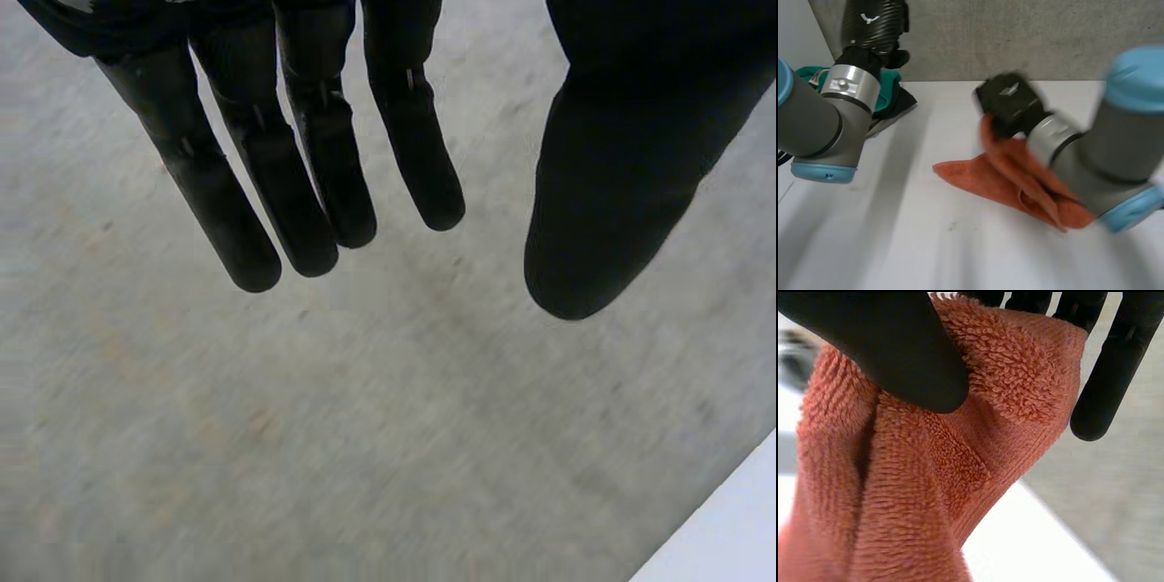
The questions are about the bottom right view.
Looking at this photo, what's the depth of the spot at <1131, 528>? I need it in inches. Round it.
Roughly 23 in from the viewpoint.
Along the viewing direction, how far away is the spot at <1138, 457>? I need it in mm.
That's 602 mm.
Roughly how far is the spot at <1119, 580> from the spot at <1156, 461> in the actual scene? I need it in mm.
approx 232 mm
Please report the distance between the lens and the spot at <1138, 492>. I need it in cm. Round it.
The depth is 59 cm.
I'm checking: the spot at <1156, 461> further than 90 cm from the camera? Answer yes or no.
No
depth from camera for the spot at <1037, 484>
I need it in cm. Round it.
The camera is 74 cm from the spot at <1037, 484>.
